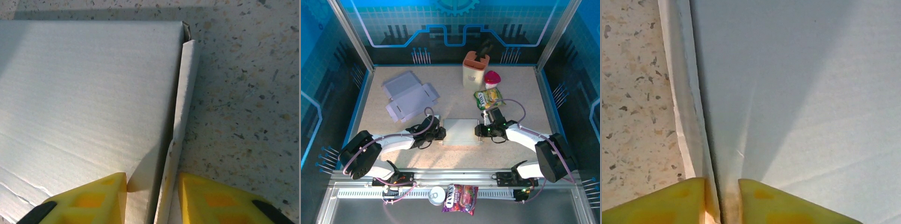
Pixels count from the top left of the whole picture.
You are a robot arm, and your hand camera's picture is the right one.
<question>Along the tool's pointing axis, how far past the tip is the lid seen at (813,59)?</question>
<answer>Roughly 40 millimeters ahead of the tips.</answer>
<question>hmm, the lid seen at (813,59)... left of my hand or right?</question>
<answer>For the lid seen at (813,59), it's right.</answer>
